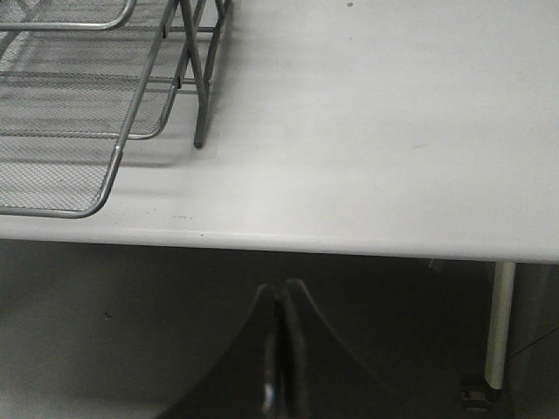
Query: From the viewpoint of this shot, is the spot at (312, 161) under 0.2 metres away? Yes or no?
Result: No.
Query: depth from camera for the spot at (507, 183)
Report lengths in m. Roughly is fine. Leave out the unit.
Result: 0.44
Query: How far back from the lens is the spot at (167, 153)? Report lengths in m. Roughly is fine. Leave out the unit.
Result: 0.48
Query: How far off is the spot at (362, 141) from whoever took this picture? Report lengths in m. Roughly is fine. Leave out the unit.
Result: 0.48
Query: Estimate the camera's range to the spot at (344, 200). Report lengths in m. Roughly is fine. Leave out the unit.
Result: 0.44
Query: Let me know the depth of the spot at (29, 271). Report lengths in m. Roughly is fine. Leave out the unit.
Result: 1.19
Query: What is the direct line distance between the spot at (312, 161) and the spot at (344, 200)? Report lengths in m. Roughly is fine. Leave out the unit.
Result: 0.06
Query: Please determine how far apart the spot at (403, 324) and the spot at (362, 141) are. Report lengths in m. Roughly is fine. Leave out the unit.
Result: 0.74
